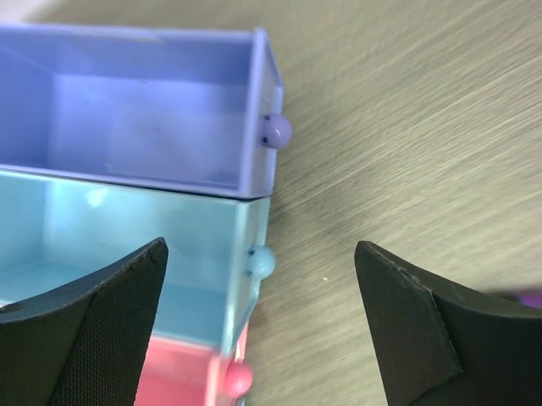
(1) From the camera, how far is the purple-blue bin near (153, 111), in millimetres? Return JSON.
Solution: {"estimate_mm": 242}
(2) What is the depth value of the pink bin near (182, 372), in millimetres? Return JSON.
Solution: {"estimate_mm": 245}
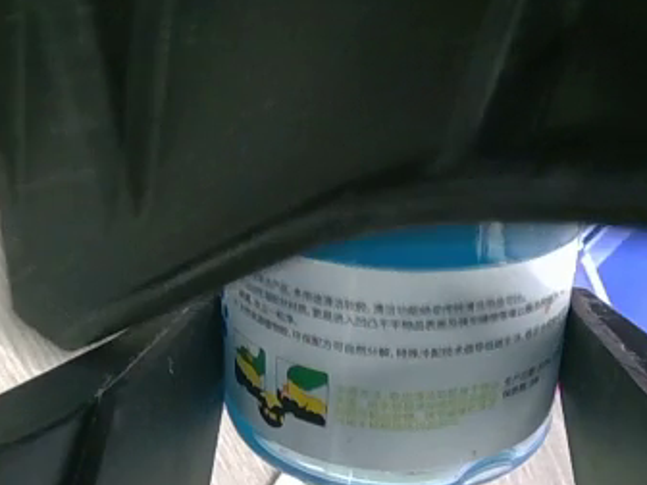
(3) From the camera, how far is the blue jar near (397, 345), in millimetres? Return JSON.
Solution: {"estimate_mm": 109}
(4) What is the depth value of the surface at (95, 241), in millimetres? Return JSON.
Solution: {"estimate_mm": 84}
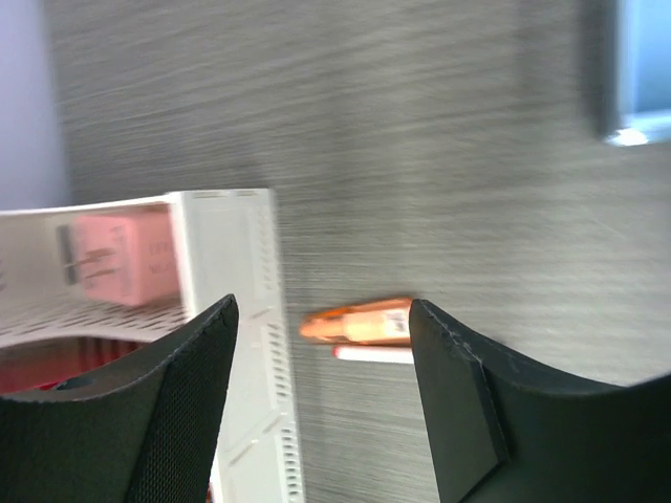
(5) From the camera, how far is the surface at (100, 336), in millimetres? Return JSON.
Solution: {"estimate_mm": 255}
(6) What is the depth value of the orange pen near (362, 322), in millimetres? Return JSON.
Solution: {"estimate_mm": 263}
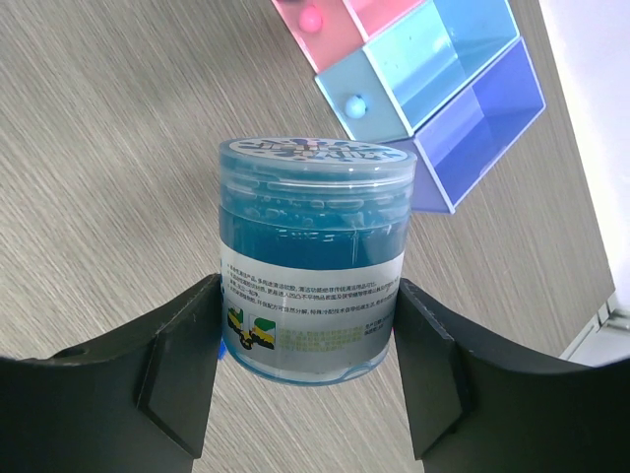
(7) From the camera, how far is the bins near (433, 74), in millimetres? Return JSON.
Solution: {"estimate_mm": 392}
(8) What is the depth value of the blue jar near (313, 261), in millimetres? Return JSON.
Solution: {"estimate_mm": 104}
